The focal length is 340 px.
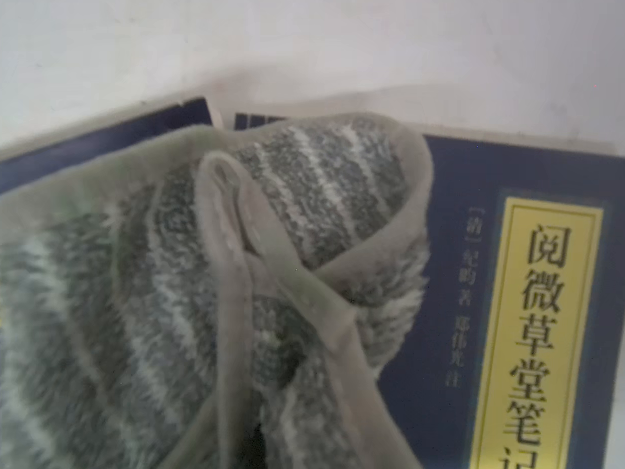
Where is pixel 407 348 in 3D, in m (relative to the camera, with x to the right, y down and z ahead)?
(0.030, 0.034, 0.112)

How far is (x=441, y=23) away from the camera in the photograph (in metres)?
0.114

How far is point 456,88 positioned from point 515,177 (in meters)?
0.032

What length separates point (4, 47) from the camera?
9.9 centimetres

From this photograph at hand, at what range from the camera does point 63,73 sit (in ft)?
0.332

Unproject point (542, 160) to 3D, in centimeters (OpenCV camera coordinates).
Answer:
(7.0, -2.1, 11.5)

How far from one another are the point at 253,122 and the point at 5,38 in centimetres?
8.3

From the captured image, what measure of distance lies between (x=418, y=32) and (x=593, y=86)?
0.190 feet

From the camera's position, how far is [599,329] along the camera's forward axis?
0.119m

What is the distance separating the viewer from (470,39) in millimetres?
115

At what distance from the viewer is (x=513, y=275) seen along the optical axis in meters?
0.114

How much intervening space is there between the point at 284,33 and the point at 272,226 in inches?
2.46

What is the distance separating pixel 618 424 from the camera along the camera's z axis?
124 mm

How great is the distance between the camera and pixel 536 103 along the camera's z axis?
4.62 inches

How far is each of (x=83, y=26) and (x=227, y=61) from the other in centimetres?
4.7

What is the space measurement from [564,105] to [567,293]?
56 millimetres

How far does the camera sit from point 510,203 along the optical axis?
0.113m

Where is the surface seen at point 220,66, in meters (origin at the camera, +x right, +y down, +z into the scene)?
(-0.030, -0.050, 0.107)
